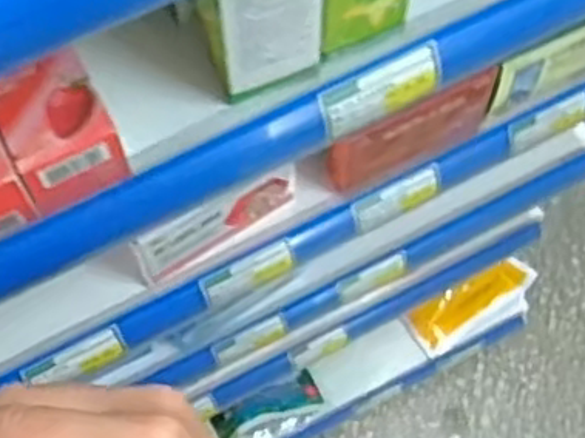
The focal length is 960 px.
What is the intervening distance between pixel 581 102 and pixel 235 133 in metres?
0.346

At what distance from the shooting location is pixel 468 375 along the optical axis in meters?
1.401

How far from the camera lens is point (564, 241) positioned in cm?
148.3

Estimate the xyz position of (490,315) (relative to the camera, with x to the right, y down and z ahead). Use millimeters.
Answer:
(256, 125, 1273)

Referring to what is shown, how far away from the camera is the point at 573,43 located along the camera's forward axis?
0.681 m

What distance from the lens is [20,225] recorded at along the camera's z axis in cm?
47.8

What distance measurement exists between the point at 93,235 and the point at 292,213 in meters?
0.200

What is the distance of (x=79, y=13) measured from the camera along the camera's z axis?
0.344 meters

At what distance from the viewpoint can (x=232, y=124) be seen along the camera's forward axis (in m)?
0.503

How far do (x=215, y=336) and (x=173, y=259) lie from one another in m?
0.212

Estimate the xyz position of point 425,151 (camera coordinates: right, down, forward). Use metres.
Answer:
(0.095, -0.049, 0.697)

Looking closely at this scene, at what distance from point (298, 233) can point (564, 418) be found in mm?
843

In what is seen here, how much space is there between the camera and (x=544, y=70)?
68.7cm

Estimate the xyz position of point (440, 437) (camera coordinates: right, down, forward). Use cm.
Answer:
(20.9, 31.0, 138.6)

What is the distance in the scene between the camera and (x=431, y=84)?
0.542 m

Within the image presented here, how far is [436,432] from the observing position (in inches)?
54.57

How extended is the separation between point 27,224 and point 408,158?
307 millimetres
